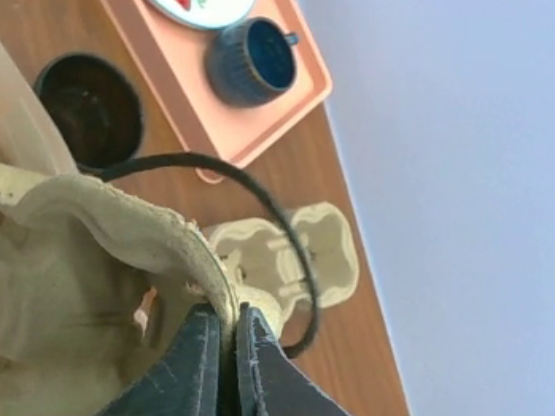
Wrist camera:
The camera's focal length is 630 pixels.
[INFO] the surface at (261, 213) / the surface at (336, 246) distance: 8.9 centimeters
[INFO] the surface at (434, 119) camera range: 73.9 centimeters
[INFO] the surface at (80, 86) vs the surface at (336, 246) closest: The surface at (80, 86)
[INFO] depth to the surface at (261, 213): 69.4 centimeters
